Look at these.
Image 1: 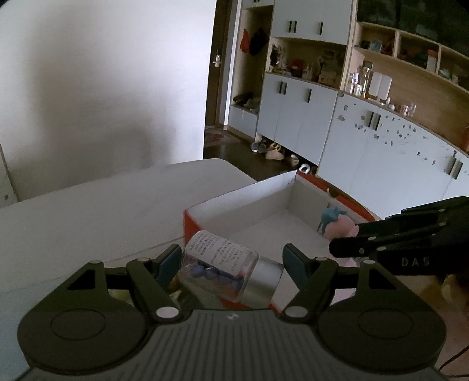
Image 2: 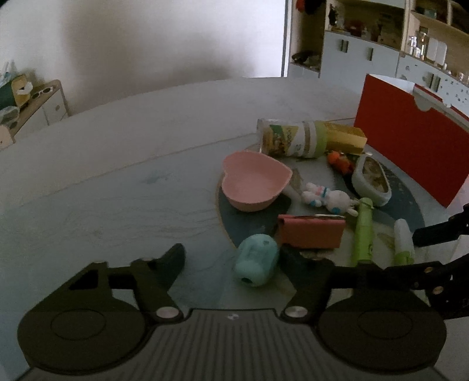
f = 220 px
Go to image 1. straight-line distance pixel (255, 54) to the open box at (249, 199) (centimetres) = 273.9
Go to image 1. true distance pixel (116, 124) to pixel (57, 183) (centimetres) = 44.5
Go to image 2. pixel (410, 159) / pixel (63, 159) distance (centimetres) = 51.9
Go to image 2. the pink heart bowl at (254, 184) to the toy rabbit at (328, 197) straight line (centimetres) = 6.8
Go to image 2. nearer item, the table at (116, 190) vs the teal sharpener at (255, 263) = teal sharpener
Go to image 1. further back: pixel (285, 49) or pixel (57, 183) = pixel (285, 49)
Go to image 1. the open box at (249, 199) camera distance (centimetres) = 39.9
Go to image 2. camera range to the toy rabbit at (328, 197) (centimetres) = 18.4
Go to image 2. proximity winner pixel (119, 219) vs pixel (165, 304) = pixel (165, 304)
